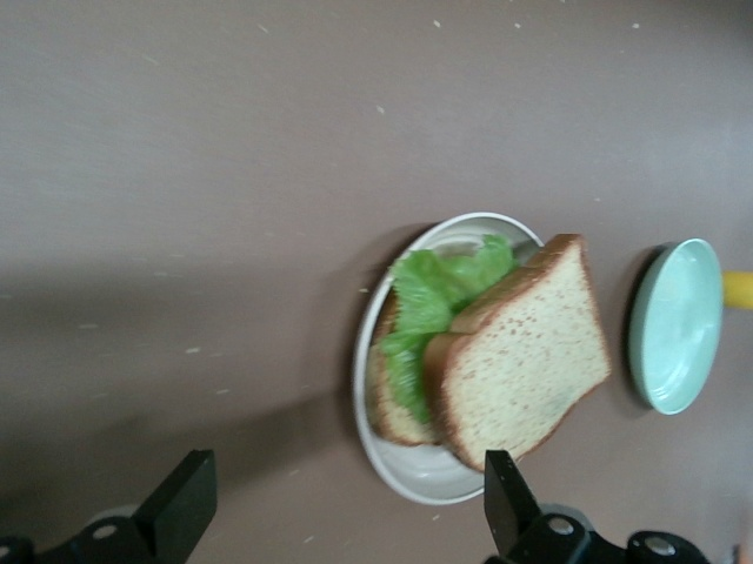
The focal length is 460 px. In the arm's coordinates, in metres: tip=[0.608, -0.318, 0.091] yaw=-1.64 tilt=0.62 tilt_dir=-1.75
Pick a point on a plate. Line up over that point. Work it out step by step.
Plate: pixel (431, 472)
Going straight down, the gripper lands at: (253, 380)
Error right in the image ≈ 0.117 m
Error up in the image ≈ -0.090 m
Image right, in the arm's axes = (cos(yaw), sin(yaw)) = (cos(-1.64), sin(-1.64)) = (-0.069, -0.998)
Image up, in the arm's axes = (-sin(yaw), cos(yaw)) = (0.998, -0.069)
Move = error right * image right + error up * image up = 0.117 * (-0.069, -0.998) + (-0.090) * (0.998, -0.069) = (-0.098, -0.111) m
New position = tip + move = (0.608, -0.318) + (-0.098, -0.111) = (0.510, -0.429) m
Length of the move = sqrt((-0.098)^2 + (-0.111)^2) = 0.148 m
Lined up already (within 0.02 m)? 0.148 >= 0.02, so no
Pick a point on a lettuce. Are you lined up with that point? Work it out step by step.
Lettuce: pixel (431, 307)
Going straight down, the gripper lands at: (253, 380)
Error right in the image ≈ 0.096 m
Error up in the image ≈ 0.034 m
Image right, in the arm's axes = (cos(yaw), sin(yaw)) = (cos(-1.64), sin(-1.64)) = (-0.069, -0.998)
Image up, in the arm's axes = (-sin(yaw), cos(yaw)) = (0.998, -0.069)
Move = error right * image right + error up * image up = 0.096 * (-0.069, -0.998) + 0.034 * (0.998, -0.069) = (0.027, -0.098) m
New position = tip + move = (0.608, -0.318) + (0.027, -0.098) = (0.635, -0.416) m
Length of the move = sqrt(0.027^2 + (-0.098)^2) = 0.102 m
Lined up (within 0.02 m)? 0.102 >= 0.02, so no
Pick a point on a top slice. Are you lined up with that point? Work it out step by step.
Top slice: pixel (524, 358)
Going straight down, the gripper lands at: (253, 380)
Error right in the image ≈ 0.147 m
Error up in the image ≈ -0.002 m
Image right, in the arm's axes = (cos(yaw), sin(yaw)) = (cos(-1.64), sin(-1.64)) = (-0.069, -0.998)
Image up, in the arm's axes = (-sin(yaw), cos(yaw)) = (0.998, -0.069)
Move = error right * image right + error up * image up = 0.147 * (-0.069, -0.998) + (-0.002) * (0.998, -0.069) = (-0.012, -0.147) m
New position = tip + move = (0.608, -0.318) + (-0.012, -0.147) = (0.596, -0.465) m
Length of the move = sqrt((-0.012)^2 + (-0.147)^2) = 0.147 m
Lined up (within 0.02 m)? 0.147 >= 0.02, so no
